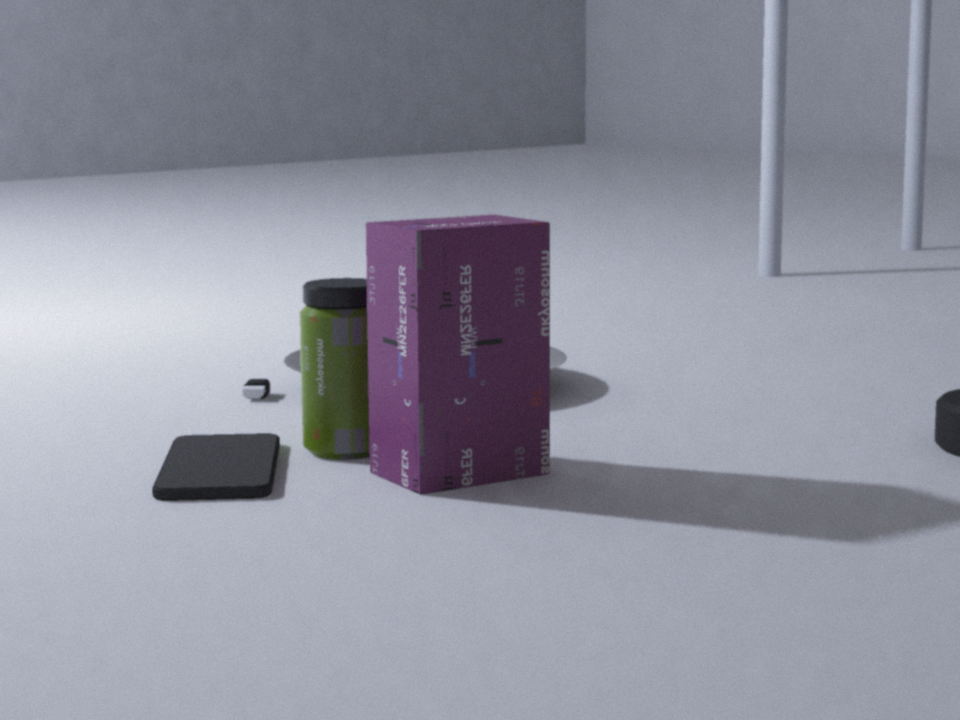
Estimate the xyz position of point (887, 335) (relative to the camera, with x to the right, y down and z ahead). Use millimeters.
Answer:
(402, -24, 1635)

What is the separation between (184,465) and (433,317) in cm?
20.0

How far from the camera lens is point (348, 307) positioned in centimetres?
111.3

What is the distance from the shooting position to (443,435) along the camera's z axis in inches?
41.04

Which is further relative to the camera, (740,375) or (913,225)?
(913,225)

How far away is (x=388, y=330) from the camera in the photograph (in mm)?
1054

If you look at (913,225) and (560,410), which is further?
(913,225)

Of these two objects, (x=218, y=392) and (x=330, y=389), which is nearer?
(x=330, y=389)

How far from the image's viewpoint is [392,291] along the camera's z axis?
3.426 ft

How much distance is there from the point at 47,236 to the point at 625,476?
1.749 meters

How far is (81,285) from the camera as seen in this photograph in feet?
6.691

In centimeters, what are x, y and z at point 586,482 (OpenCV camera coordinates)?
(6.9, 7.9, 106.9)

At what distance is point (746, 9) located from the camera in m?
5.023

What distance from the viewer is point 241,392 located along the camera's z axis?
1.369 metres

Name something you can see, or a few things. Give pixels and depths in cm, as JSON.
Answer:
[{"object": "phone", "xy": [218, 467], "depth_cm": 108.0}, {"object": "plug", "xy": [256, 389], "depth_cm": 132.8}]

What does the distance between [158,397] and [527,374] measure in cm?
40.7

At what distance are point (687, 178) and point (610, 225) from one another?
3.761ft

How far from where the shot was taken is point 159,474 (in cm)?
106.4
